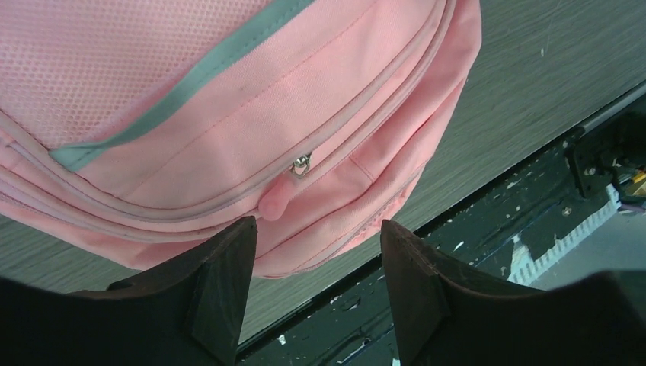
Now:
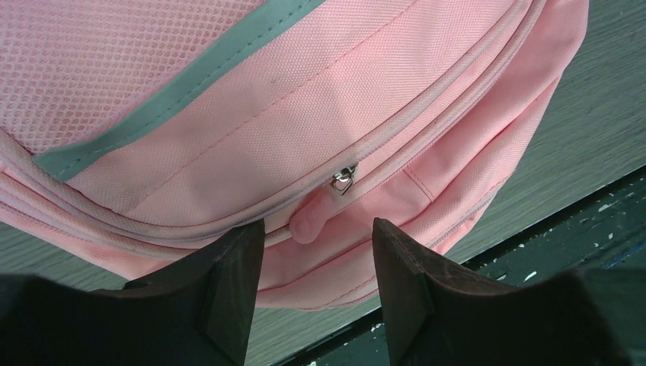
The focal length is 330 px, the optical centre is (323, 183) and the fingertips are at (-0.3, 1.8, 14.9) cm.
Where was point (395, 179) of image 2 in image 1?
[343, 165]
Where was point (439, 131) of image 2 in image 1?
[377, 123]
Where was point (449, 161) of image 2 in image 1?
[385, 149]
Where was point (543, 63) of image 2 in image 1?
[452, 68]
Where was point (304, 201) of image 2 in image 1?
[270, 185]
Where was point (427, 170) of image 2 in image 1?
[368, 157]
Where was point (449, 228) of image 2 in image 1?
[384, 202]
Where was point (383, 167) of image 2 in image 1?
[333, 155]
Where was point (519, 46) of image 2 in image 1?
[434, 55]
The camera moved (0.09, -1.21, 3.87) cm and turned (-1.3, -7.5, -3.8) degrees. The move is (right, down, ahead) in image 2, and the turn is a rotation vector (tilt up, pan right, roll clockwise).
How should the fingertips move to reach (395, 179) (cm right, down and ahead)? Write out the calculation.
Match in image 1: (343, 165)
Lens distortion: small
Corrected for the turn = (343, 165) rotated by (1.3, 7.5, 3.8) degrees = (388, 160)
Disparity in y = 160 - 179 = -19 px
Pixels from centre = 160 - 183 = -23 px
Depth = (focal length * move down - pixels from centre * move ahead) / disparity = (330 * (-1.21) - (-23) * 3.87) / (-19) = (-399.3 - (-89.01)) / (-19) = -310.29 / (-19) = 16.3 cm
Right of the camera = (x - centre x) * depth / focal length = (395 - 323) * 16.3 / 330 = 3.6 cm
Down from the camera = (y - centre y) * depth / focal length = (179 - 183) * 16.3 / 330 = -0.2 cm
From the fingertips = (right, down, depth) - fingertips = (3.6, -0.2, 16.3) - (-0.3, 1.8, 14.9) = (3.9, -2.0, 1.4) cm
Is that point where the fingertips would close? no
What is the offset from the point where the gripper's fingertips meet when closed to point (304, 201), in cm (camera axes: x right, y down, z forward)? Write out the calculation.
Match in image 1: (270, 185)
Lens distortion: small
Corrected for the turn = (270, 185) rotated by (1.3, 7.5, 3.8) degrees = (314, 175)
Disparity in y = 175 - 201 = -26 px
Pixels from centre = 175 - 183 = -8 px
Depth = (focal length * move down - pixels from centre * move ahead) / disparity = (330 * (-1.21) - (-8) * 3.87) / (-26) = (-399.3 - (-30.96)) / (-26) = -368.34 / (-26) = 14.2 cm
Right of the camera = (x - centre x) * depth / focal length = (304 - 323) * 14.2 / 330 = -0.8 cm
Down from the camera = (y - centre y) * depth / focal length = (201 - 183) * 14.2 / 330 = 0.8 cm
From the fingertips = (right, down, depth) - fingertips = (-0.8, 0.8, 14.2) - (-0.3, 1.8, 14.9) = (-0.5, -1.0, -0.7) cm
Is that point where the fingertips would close? maybe
